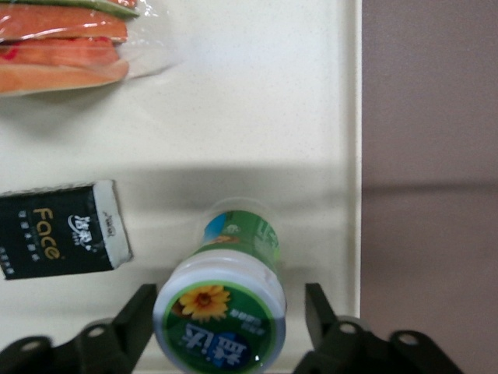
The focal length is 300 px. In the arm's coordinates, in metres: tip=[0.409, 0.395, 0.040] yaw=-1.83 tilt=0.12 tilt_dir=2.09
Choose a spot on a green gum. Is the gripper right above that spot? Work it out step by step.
Green gum: pixel (228, 305)
Going straight down, the gripper lands at: (233, 290)
Gap right in the image ~ 0.004 m
Gap up in the image ~ 0.016 m, after correcting for the viewing angle (in raw pixels, the point is below the landing spot)
Image right, in the arm's axes = (cos(yaw), sin(yaw)) = (cos(-1.83), sin(-1.83)) = (-0.256, -0.967)
Image up, in the arm's axes = (-sin(yaw), cos(yaw)) = (0.967, -0.256)
Move = gap right * image right + gap up * image up = 0.004 * (-0.256, -0.967) + 0.016 * (0.967, -0.256) = (0.014, -0.008) m
New position = tip + move = (0.409, 0.395) + (0.014, -0.008) = (0.423, 0.387) m
Distance to move = sqrt(0.014**2 + (-0.008)**2) = 0.016 m
Lined up (within 0.02 m)? 0.016 < 0.02, so yes
